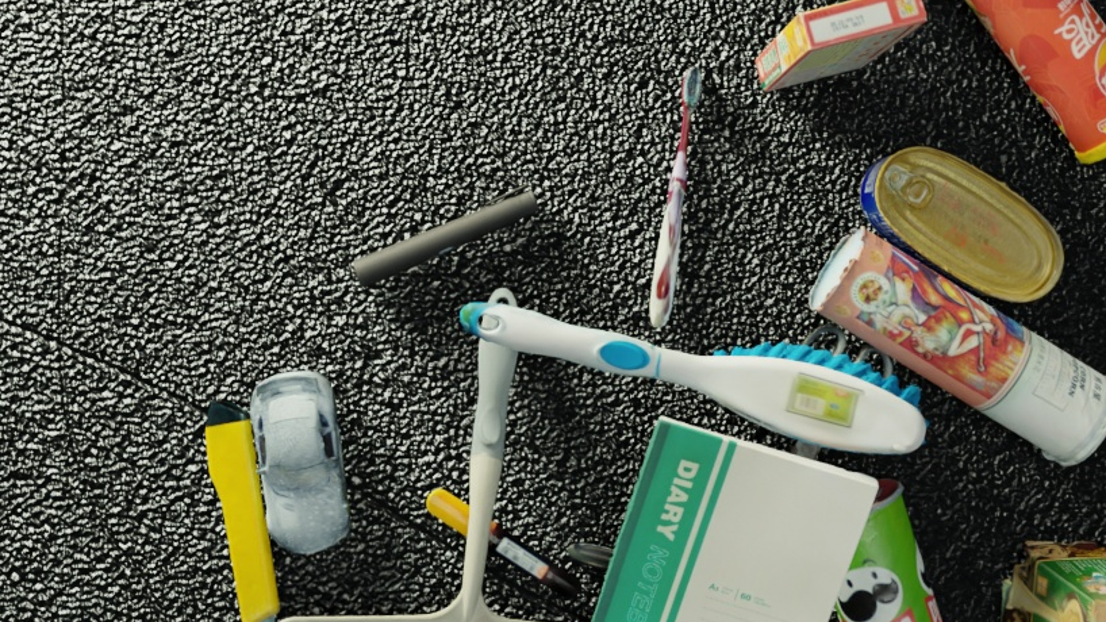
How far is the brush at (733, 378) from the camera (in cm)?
82.8
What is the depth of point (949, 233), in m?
0.858
